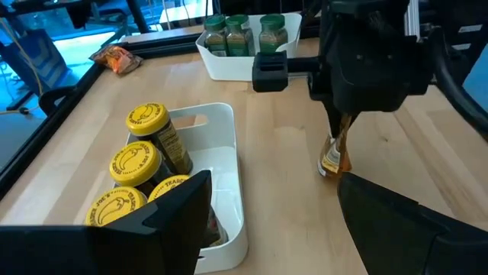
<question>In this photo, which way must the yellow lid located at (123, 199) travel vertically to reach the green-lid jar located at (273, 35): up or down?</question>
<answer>Up.</answer>
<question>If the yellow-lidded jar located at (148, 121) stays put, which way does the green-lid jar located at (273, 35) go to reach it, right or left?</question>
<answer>Left.</answer>
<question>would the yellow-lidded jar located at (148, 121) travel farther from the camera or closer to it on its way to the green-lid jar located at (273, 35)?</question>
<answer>Farther.</answer>
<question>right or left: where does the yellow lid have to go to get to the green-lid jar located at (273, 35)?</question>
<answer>Right.</answer>
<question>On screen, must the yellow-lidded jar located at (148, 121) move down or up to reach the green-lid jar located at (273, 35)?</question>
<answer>Up.</answer>
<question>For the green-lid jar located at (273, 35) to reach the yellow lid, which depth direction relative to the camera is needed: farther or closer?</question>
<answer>Closer.</answer>
